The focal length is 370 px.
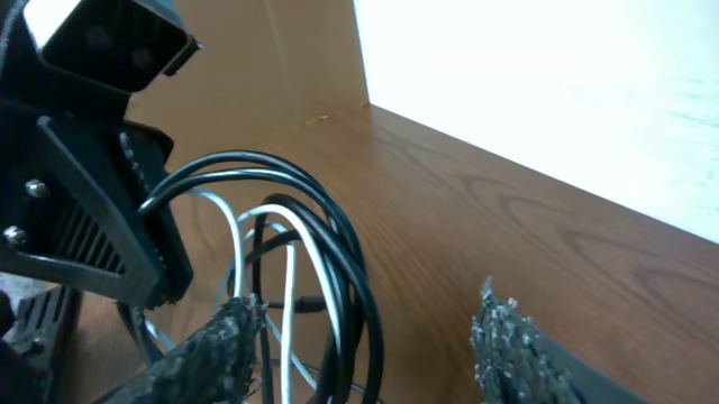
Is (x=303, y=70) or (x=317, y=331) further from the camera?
(x=303, y=70)

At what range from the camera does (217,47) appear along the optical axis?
84.0 centimetres

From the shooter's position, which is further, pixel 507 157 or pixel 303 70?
pixel 303 70

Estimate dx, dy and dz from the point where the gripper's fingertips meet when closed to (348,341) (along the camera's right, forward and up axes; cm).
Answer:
(-0.2, 1.4, -0.7)

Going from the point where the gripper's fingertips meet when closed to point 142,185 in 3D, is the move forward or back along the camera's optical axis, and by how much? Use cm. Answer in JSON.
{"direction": "forward", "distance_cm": 6.0}

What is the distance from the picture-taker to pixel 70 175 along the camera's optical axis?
0.133 metres

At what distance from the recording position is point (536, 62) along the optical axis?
0.548 meters

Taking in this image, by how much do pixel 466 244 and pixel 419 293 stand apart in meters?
0.110

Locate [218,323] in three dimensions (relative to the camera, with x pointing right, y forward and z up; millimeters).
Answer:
(-30, 78, -27)

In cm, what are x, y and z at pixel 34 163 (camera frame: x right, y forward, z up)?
(-12.0, 13.5, 1.4)

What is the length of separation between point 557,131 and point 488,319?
568mm

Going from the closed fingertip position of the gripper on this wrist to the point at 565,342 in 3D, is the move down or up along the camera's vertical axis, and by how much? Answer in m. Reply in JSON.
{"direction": "down", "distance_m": 0.107}

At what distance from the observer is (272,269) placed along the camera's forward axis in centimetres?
53.0

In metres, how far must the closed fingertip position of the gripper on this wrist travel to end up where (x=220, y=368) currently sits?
0.036

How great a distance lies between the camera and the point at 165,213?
0.491 feet

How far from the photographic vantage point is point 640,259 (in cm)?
42.6

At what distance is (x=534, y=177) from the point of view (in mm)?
608

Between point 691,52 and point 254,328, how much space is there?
0.517m

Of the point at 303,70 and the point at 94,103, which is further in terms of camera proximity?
the point at 303,70

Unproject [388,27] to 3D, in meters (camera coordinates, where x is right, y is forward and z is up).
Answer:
(0.076, 0.862, 0.410)

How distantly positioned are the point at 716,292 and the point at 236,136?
928 mm

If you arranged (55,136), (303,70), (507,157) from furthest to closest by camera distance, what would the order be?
(303,70) > (507,157) > (55,136)

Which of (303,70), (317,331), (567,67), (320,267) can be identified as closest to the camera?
(320,267)

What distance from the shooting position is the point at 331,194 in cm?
68.1

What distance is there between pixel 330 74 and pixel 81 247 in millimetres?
929

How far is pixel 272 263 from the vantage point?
0.542m

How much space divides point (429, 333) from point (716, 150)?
372 mm
